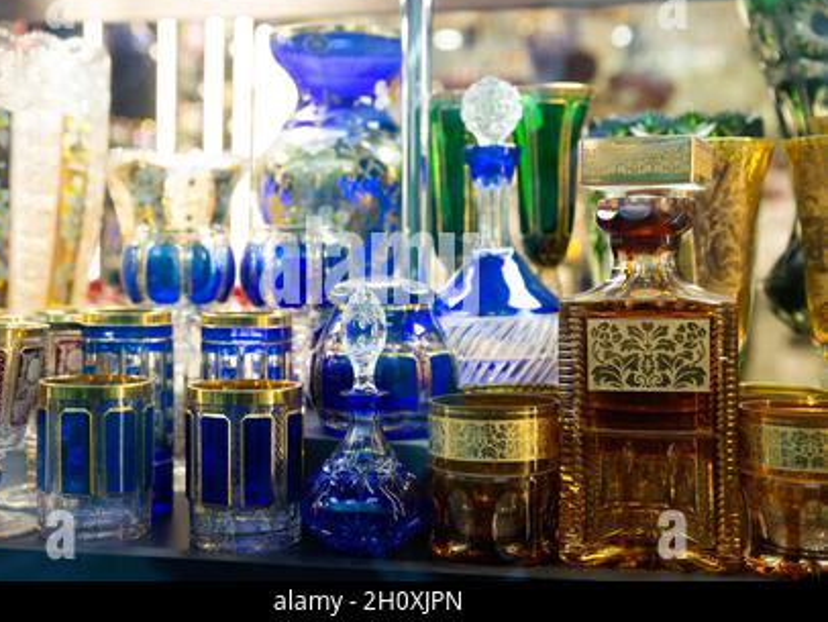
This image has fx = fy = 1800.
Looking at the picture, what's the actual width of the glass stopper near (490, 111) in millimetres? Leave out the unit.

41

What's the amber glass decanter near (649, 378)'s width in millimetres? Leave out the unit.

101

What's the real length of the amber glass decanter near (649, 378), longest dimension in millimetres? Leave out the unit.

251

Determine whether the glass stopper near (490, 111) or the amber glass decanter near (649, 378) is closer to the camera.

amber glass decanter

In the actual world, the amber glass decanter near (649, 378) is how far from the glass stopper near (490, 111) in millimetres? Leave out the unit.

265

